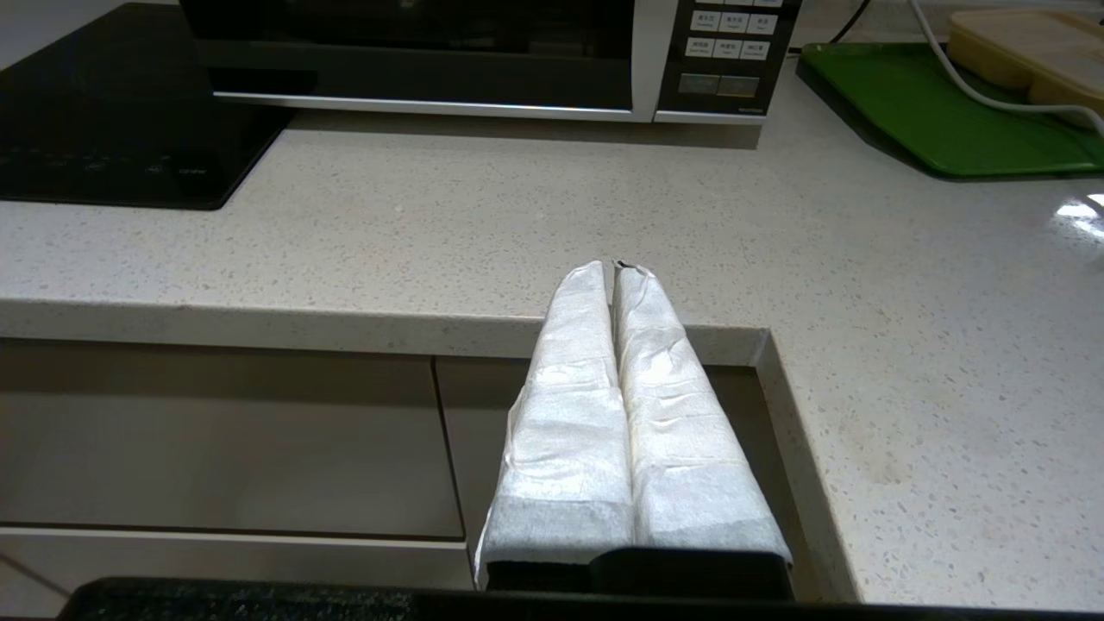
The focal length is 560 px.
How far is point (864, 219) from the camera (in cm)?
42.8
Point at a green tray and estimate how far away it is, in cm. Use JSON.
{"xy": [883, 84], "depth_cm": 60.2}
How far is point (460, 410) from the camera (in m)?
0.429
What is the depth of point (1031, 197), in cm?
46.1
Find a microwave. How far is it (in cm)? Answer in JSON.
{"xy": [638, 61], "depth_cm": 44.5}
